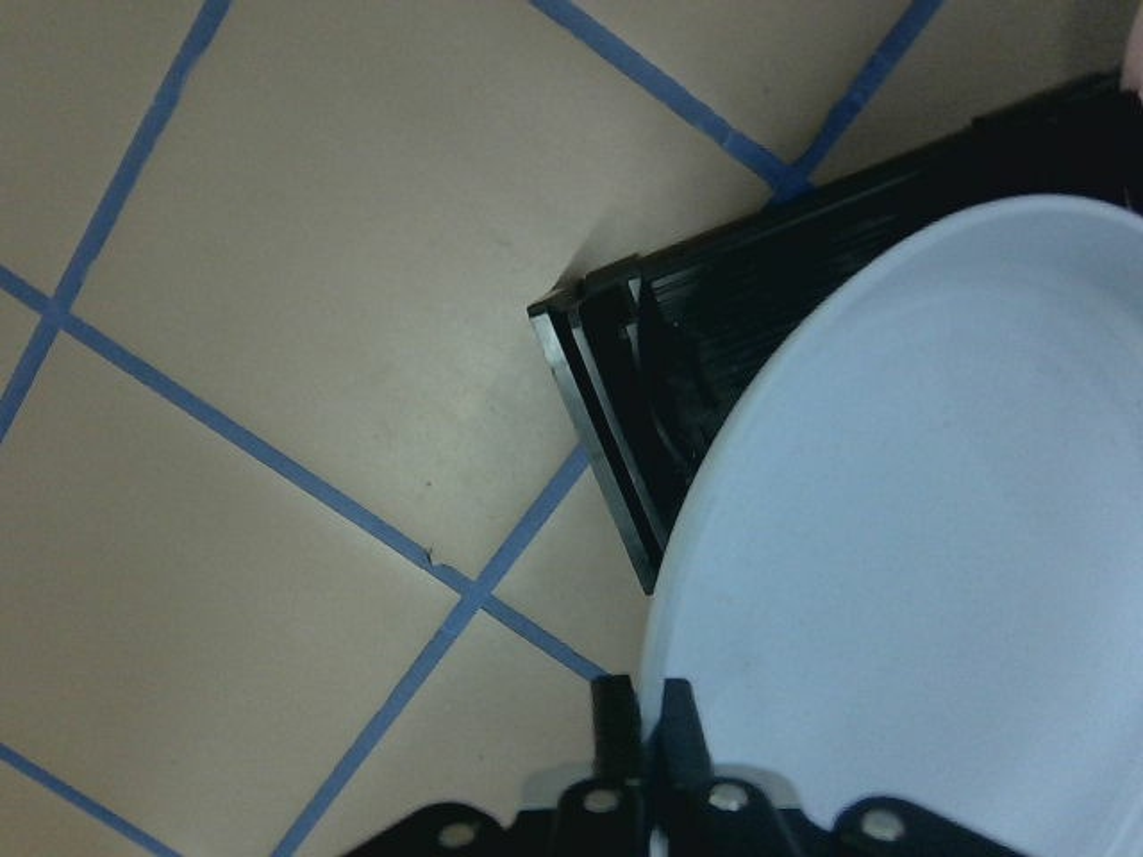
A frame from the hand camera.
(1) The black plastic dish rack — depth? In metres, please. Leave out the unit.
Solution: 0.333
